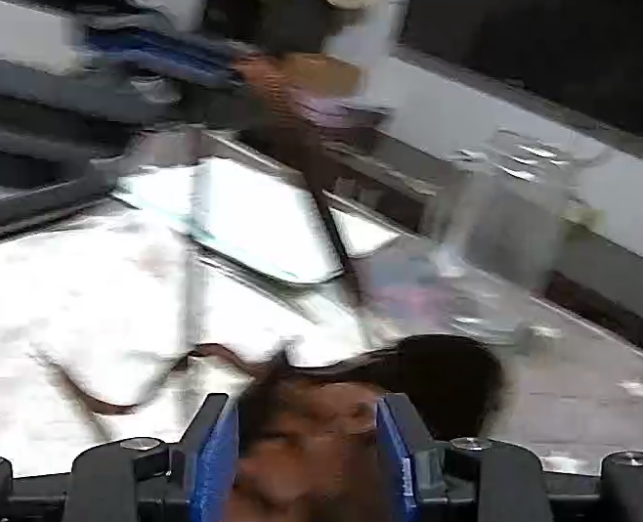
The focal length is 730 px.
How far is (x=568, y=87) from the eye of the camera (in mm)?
2297

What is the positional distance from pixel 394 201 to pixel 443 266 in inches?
66.41

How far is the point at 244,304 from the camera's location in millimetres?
466

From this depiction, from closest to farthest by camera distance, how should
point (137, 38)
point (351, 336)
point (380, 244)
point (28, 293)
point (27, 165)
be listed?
point (27, 165) < point (137, 38) < point (28, 293) < point (351, 336) < point (380, 244)

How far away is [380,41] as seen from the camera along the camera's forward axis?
2.682 meters

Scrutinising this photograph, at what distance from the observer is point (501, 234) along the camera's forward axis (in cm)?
50.0

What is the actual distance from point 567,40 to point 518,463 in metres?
2.422

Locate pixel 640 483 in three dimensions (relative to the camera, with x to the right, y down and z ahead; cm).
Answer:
(3.9, 2.8, 8.1)

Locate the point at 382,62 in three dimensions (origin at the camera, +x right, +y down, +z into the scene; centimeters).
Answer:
(23.3, -75.2, 269.4)

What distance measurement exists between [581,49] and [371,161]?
80.3 centimetres

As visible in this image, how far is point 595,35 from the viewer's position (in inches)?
86.43

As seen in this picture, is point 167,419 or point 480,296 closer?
point 167,419

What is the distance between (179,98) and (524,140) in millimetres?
379

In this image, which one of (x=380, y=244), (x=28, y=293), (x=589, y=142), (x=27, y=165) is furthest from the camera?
(x=589, y=142)

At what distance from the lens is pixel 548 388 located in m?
0.472

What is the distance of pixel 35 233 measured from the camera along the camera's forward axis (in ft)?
1.531

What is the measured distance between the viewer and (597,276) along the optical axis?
1.989 meters

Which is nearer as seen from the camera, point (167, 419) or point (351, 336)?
point (167, 419)

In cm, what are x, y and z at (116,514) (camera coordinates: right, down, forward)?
(-2.3, 2.8, 7.6)

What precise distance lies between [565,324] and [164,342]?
1.127ft

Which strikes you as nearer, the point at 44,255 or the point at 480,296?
the point at 44,255

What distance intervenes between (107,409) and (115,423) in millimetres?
10

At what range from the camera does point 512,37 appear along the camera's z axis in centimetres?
236.1
